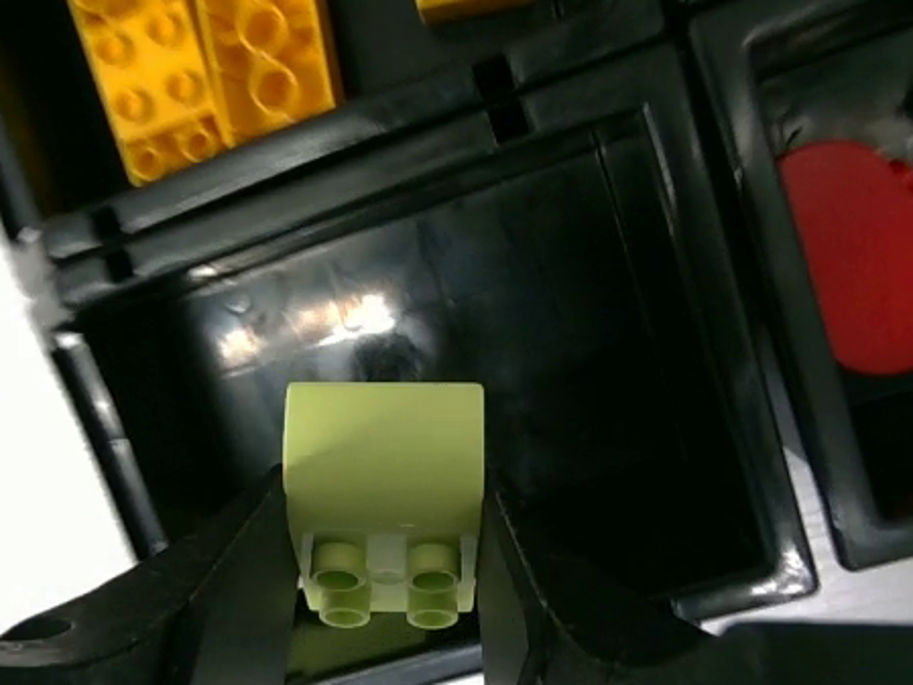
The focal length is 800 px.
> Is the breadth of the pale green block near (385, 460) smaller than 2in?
yes
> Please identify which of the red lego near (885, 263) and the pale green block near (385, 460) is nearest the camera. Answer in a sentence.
Between the red lego near (885, 263) and the pale green block near (385, 460), the lens is nearest to the pale green block.
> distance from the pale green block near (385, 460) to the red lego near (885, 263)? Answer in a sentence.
Measured in 3D, the distance from the pale green block near (385, 460) to the red lego near (885, 263) is 14.3cm.
